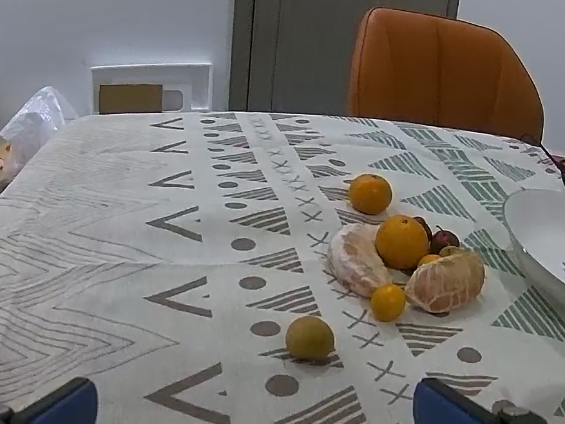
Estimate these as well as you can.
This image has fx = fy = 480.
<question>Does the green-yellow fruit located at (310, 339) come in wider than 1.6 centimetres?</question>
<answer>Yes.</answer>
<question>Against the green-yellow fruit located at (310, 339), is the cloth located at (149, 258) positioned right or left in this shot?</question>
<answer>Left.</answer>
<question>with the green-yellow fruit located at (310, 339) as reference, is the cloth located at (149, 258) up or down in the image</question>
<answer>Up.</answer>
